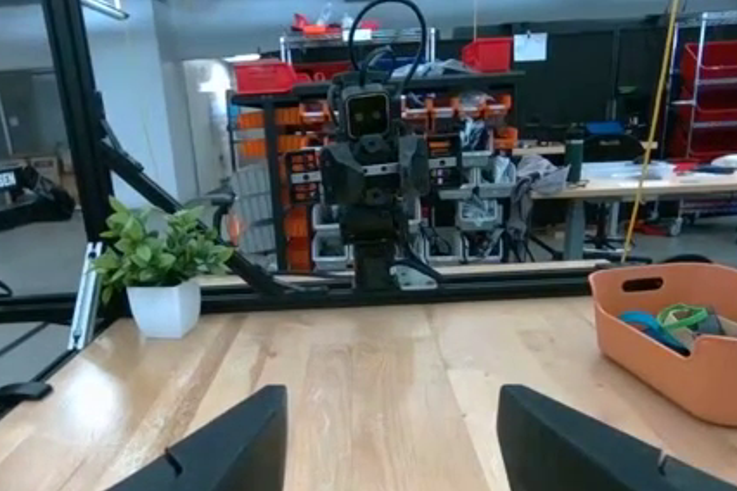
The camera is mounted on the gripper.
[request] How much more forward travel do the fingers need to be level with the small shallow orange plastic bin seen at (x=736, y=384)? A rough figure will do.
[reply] 0.27 m.
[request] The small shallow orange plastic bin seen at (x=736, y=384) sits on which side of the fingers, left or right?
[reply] Right.
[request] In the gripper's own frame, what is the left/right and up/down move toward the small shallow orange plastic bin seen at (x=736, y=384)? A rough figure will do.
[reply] 0.28 m to the right / 0.14 m down.
